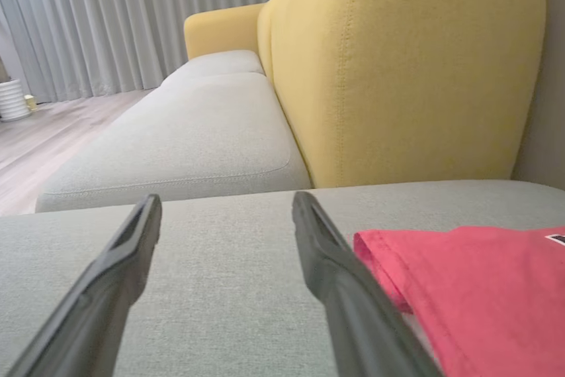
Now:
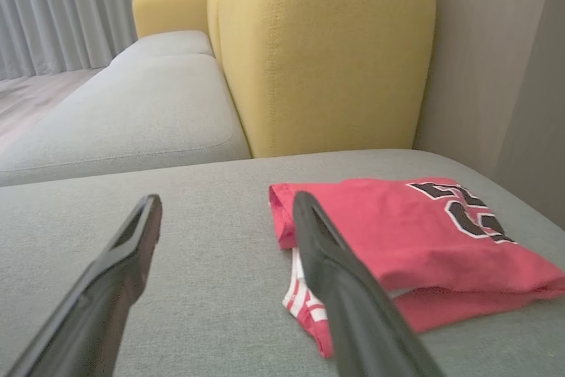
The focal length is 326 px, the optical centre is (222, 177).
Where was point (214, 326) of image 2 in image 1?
out of view
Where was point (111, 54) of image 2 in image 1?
[162, 75]
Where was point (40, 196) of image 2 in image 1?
[81, 227]
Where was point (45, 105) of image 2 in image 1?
[99, 125]
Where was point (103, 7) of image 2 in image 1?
[156, 31]
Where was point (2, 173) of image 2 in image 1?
[49, 196]
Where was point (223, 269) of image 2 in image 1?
[298, 350]
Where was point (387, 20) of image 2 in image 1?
[486, 25]
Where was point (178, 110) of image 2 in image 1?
[230, 132]
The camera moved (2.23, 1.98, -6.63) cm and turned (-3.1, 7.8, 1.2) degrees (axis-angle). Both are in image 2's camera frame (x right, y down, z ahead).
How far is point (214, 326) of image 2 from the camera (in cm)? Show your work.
Match in image 1: out of view, so can't triangulate
Estimated depth ≈ 25.1 cm
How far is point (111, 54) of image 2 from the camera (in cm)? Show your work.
Match in image 1: (162, 75)
Lens distortion: small
Without the rotation = (162, 75) rotated by (3.1, -7.8, -1.2) degrees = (111, 53)
Parallax in y = 53 - 54 = -1 px, too small to triangulate
Estimated depth ≈ 364.3 cm
